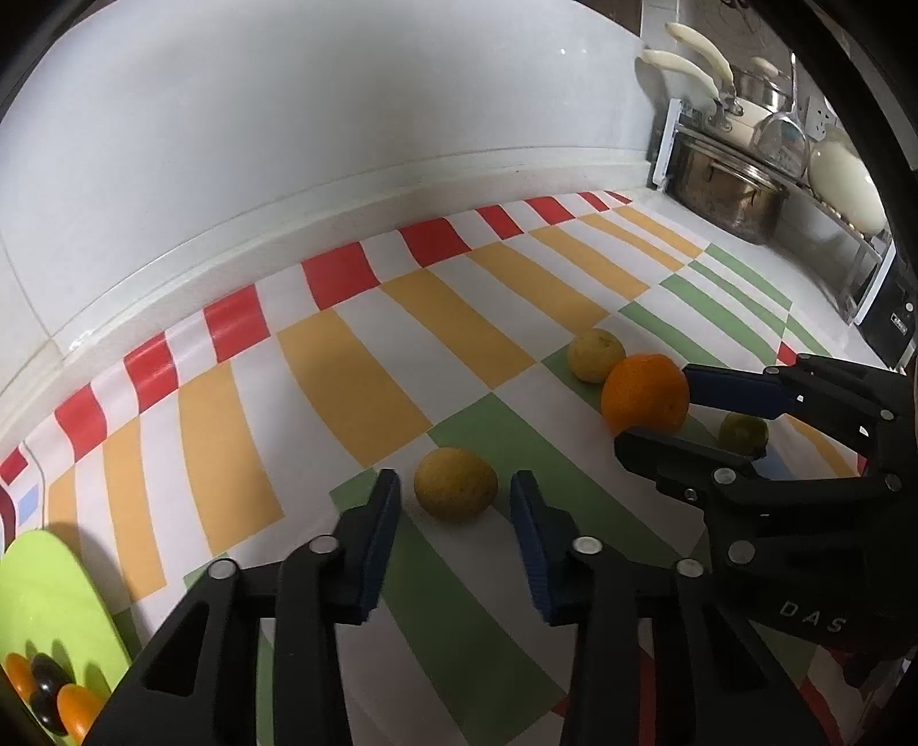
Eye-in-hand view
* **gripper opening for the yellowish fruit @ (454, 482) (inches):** 1.0
